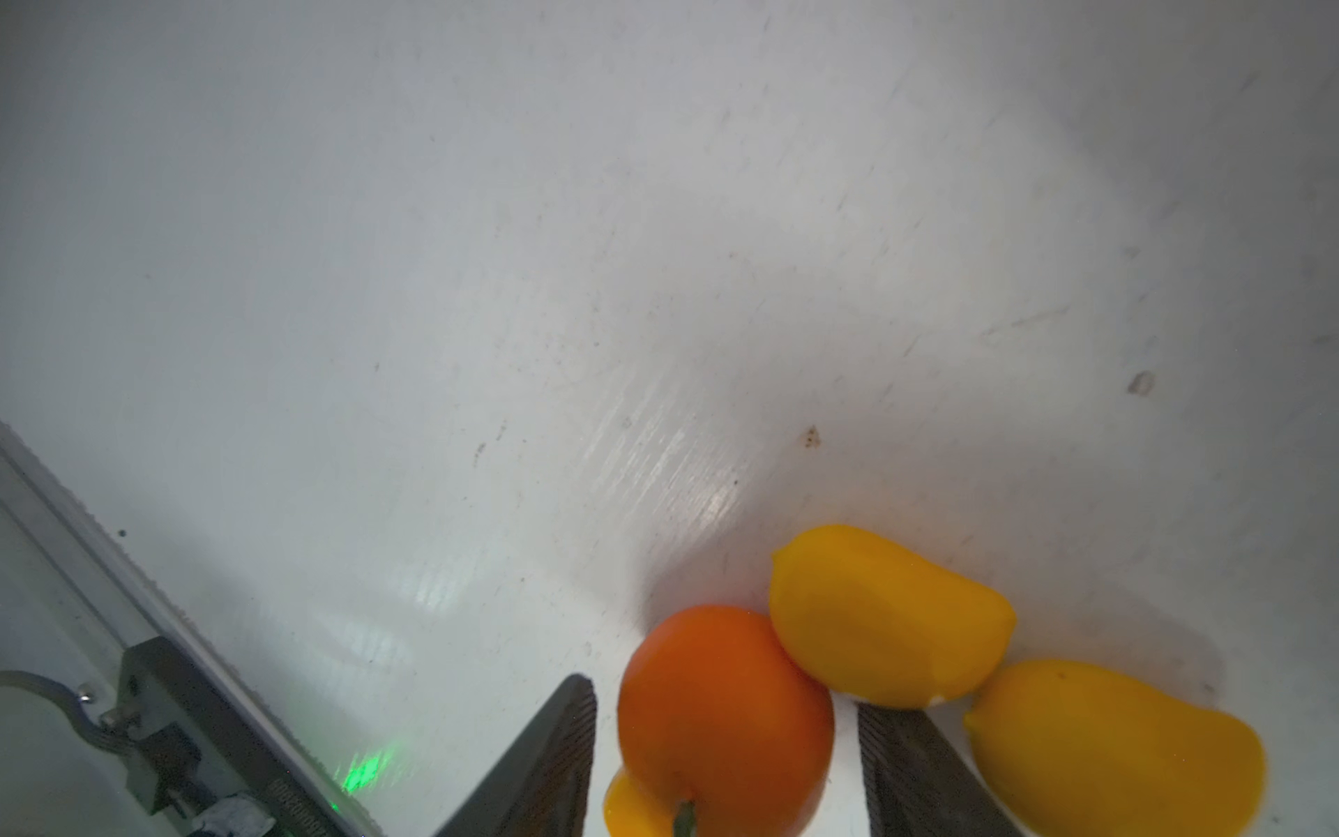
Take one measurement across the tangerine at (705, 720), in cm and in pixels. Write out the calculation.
Actual span ≈ 4.1 cm
Edges: (617, 720), (834, 720)
Span in pixels = 834 - 617 = 217 px
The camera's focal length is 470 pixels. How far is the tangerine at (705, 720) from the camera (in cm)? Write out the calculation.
Depth = focal length * actual span / span in pixels = 470 * 4.1 / 217 = 8.9 cm
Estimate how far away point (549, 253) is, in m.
0.101
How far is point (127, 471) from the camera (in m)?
0.174
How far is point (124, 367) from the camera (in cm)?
16.1
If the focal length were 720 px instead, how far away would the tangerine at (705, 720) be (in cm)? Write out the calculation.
Depth = focal length * actual span / span in pixels = 720 * 4.1 / 217 = 13.6 cm
